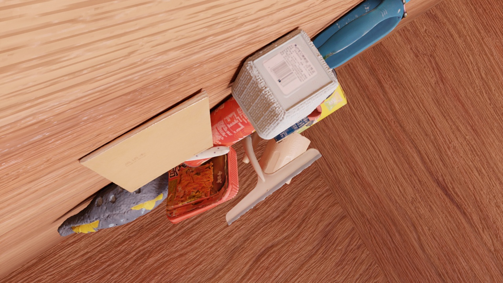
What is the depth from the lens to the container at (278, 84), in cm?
43.1
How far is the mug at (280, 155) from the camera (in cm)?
77.9
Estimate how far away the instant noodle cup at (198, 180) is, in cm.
73.4
